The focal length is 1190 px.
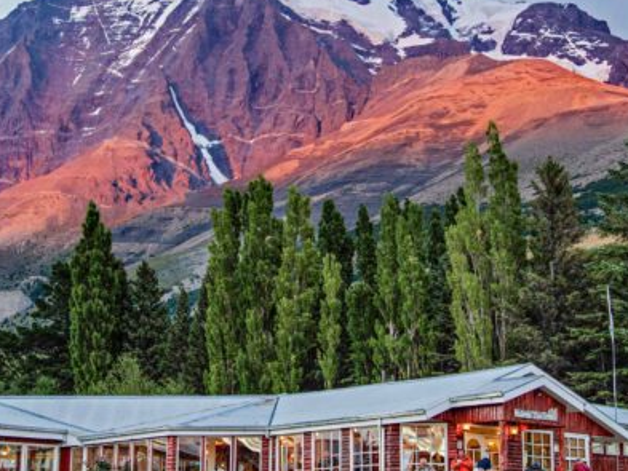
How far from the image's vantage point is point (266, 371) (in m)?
57.8

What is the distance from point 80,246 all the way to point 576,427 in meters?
38.8

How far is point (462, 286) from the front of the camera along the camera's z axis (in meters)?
54.4

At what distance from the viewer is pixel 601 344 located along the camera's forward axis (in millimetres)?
51651

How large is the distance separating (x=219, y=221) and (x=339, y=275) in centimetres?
859

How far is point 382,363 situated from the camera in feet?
189

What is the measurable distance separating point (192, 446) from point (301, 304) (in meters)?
19.5

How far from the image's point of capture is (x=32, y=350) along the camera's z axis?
242 ft

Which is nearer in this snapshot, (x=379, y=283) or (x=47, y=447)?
(x=47, y=447)

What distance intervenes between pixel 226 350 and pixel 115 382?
22.4 ft

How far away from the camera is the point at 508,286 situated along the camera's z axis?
5472 cm

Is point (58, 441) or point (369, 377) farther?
point (369, 377)

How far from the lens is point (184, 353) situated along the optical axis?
77833 millimetres

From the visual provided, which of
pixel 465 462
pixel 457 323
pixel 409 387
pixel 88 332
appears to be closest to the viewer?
pixel 465 462

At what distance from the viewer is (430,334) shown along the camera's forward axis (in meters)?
57.6

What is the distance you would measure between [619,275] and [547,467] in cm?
1733

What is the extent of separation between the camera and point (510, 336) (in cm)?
5321

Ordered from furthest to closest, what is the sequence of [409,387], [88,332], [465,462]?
[88,332]
[409,387]
[465,462]

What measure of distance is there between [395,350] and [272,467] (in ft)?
58.2

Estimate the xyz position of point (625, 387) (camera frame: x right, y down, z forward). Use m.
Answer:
(13.56, 6.61, 51.93)

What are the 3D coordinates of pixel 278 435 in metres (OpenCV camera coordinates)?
(-1.19, 6.77, 40.39)

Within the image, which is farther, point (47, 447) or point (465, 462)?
point (47, 447)

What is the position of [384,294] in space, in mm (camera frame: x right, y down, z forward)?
(3479, 2926, 58811)
